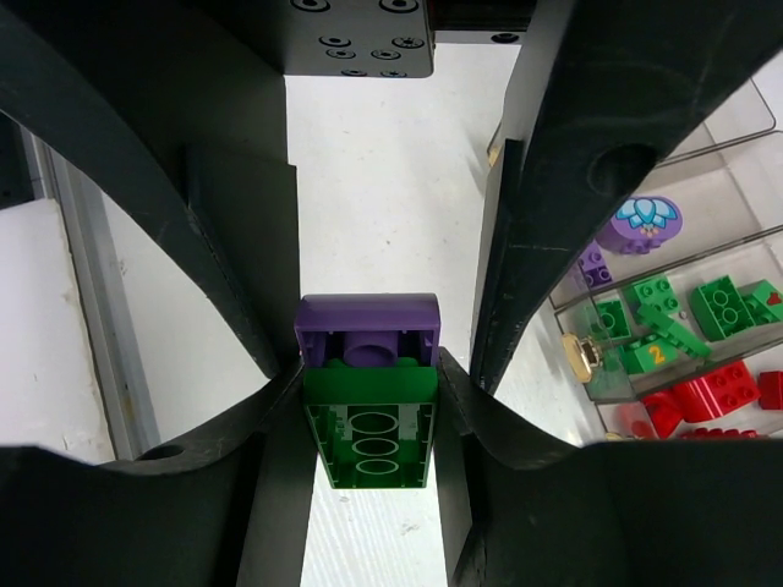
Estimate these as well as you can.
Compute the distance between the fingertips and the green lego located at (722,314). I need it in centimeters.
The distance from the fingertips to the green lego located at (722,314) is 37.0 centimetres.

Of the purple lego located at (368,329) and the green brick located at (649,354), which do my fingertips lie closer to?
Between the purple lego located at (368,329) and the green brick located at (649,354), the closer to the fingers is the purple lego.

